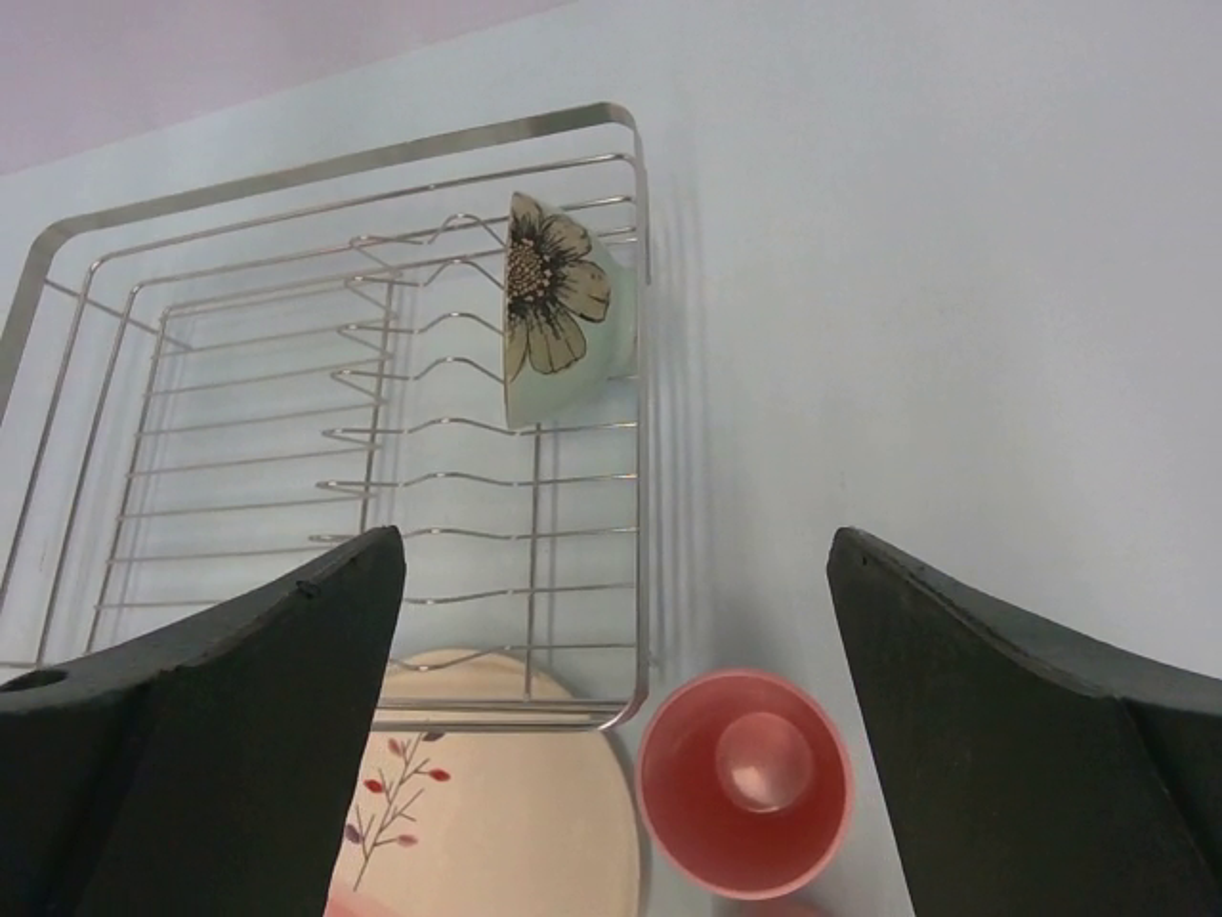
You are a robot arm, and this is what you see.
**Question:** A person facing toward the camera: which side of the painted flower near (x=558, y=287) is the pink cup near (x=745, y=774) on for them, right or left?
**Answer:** left

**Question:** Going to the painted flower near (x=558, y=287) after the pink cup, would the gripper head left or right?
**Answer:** left

